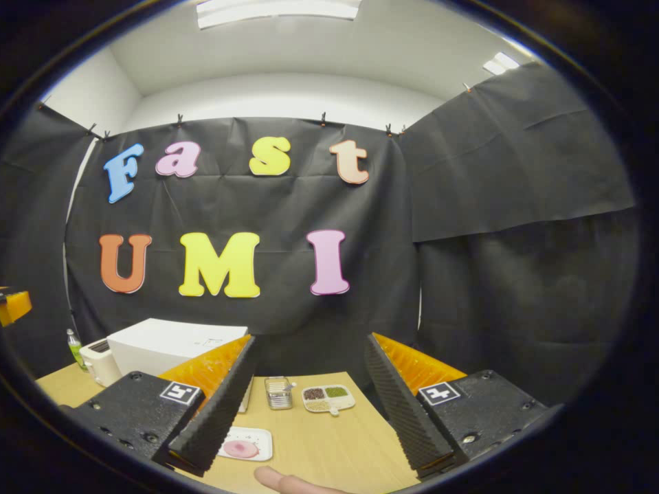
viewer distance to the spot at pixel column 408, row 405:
6.4 centimetres
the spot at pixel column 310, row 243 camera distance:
91.6 centimetres
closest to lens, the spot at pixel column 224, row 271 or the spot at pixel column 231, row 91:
the spot at pixel column 224, row 271
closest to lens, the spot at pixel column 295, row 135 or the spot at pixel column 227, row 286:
the spot at pixel column 227, row 286
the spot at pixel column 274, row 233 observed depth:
89.6 centimetres
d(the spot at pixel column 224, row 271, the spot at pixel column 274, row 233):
27.5 centimetres
